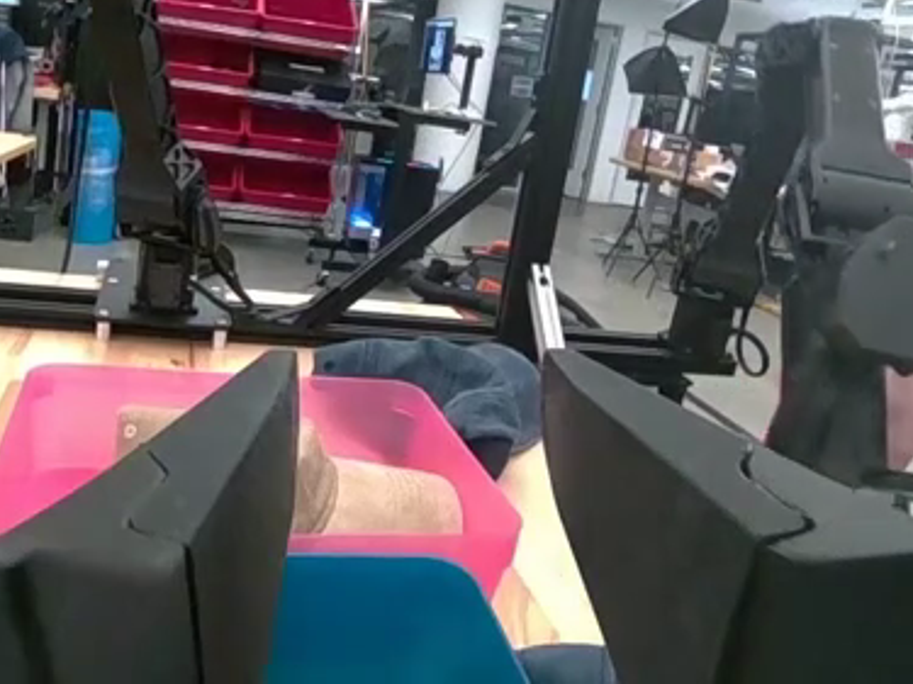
What's the sideways correction so the jaws line up with the tan hat? Tell me briefly. 0.3 in left to line up with the tan hat.
fingertips to the tan hat, forward component along the approach axis only? Tell me briefly. Approximately 9.4 in.
What vertical jog, in the gripper's own frame, puts the fingertips in line with the tan hat? Tell me briefly. Looks like 7.9 in down.
